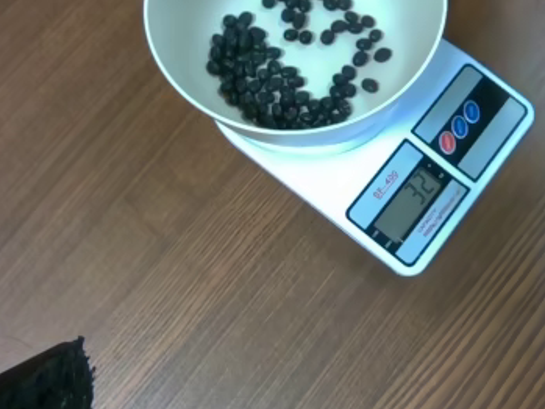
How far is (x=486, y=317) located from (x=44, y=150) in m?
0.33

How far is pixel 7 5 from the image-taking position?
0.43m

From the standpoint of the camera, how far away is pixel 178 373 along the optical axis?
33.9cm

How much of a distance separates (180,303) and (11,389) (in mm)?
274

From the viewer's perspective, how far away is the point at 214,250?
35.6cm

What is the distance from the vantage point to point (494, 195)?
337 mm

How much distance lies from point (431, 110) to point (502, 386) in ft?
0.61

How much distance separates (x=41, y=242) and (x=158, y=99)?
130 mm

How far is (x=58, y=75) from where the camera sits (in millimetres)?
407

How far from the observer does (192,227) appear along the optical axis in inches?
14.26

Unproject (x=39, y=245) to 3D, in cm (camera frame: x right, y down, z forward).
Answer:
(-16.0, 2.9, 37.5)

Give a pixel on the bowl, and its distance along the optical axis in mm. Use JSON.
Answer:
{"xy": [174, 5], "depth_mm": 312}

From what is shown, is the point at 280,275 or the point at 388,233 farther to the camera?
the point at 280,275

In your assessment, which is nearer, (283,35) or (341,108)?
(341,108)

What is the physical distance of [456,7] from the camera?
37.5 centimetres

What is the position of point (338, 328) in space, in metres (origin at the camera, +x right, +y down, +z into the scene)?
(0.044, 0.081, 0.331)

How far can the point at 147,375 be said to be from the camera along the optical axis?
0.34 meters

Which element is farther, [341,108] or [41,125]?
[41,125]
